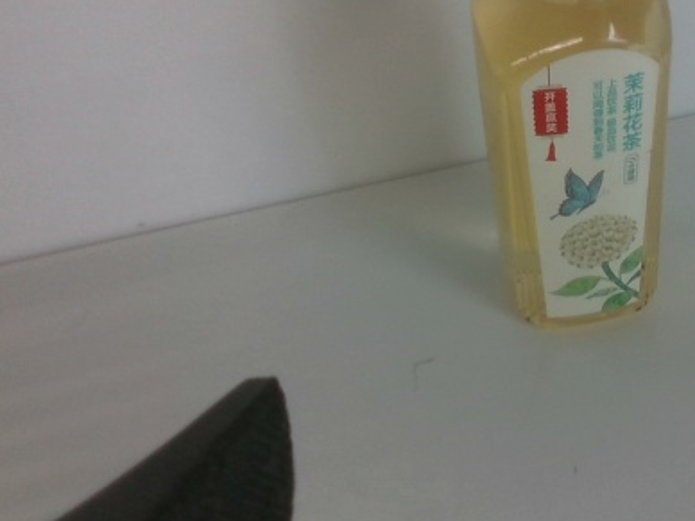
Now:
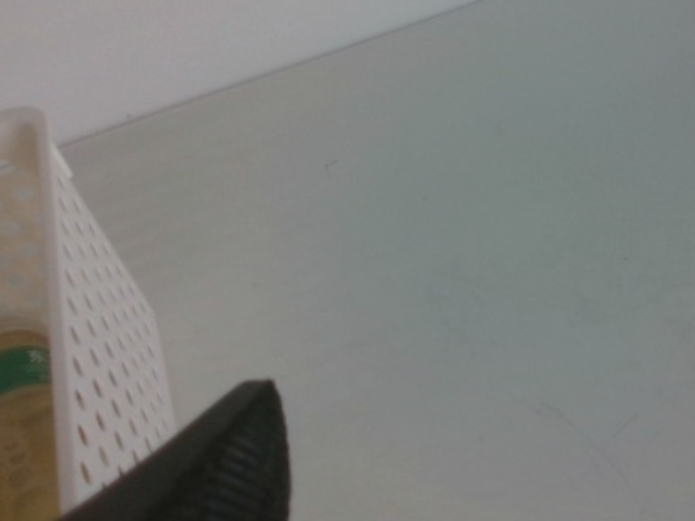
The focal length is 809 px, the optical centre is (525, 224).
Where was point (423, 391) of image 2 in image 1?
out of view
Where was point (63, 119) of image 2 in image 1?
[53, 208]
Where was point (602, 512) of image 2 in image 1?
out of view
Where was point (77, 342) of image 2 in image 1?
out of view
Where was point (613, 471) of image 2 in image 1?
out of view
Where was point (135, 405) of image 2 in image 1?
out of view
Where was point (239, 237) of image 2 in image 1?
hidden
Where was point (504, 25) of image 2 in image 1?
out of view
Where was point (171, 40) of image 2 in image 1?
[226, 118]
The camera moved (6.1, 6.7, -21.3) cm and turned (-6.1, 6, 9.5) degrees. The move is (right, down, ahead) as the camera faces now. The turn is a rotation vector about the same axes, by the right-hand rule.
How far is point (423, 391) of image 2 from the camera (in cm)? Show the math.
In image 1: out of view, so can't triangulate
Depth: about 42.0 cm
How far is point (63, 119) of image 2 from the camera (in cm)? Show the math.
In image 1: (53, 208)
Lens distortion: small
Corrected for the turn = (53, 208) rotated by (6.1, -6, -9.5) degrees = (-73, 209)
Shift in x = -73 - 63 = -136 px
Pixels from centre = -73 - 525 = -598 px
Depth = (focal length * move right - pixels from centre * move ahead) / shift = (809 * 6.1 - (-598) * (-21.3)) / (-136) = (4934.9 - 12737.4) / (-136) = -7802.5 / (-136) = 57.4 cm
